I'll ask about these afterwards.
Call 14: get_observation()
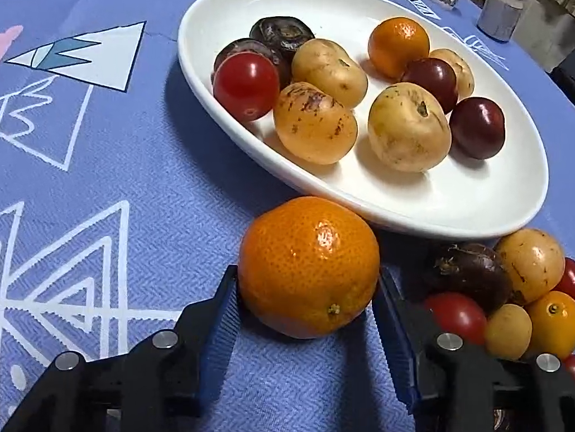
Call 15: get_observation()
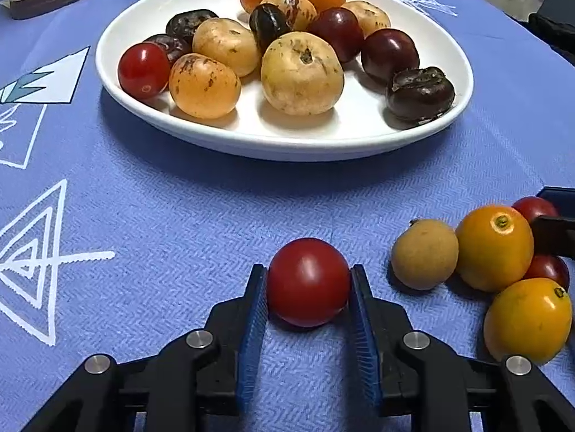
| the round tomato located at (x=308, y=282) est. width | 2.8 centimetres. |
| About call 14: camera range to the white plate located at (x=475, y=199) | 18.9 centimetres. |
